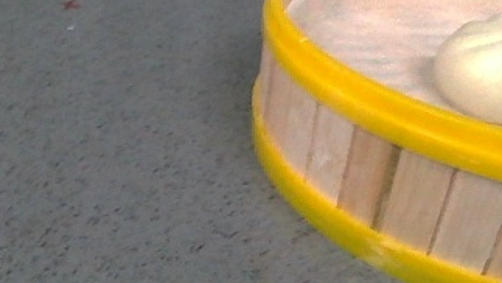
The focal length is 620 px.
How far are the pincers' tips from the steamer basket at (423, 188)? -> 12.5 centimetres
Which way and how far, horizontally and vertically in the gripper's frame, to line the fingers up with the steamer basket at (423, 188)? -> 6.8 centimetres right / 5.4 centimetres down
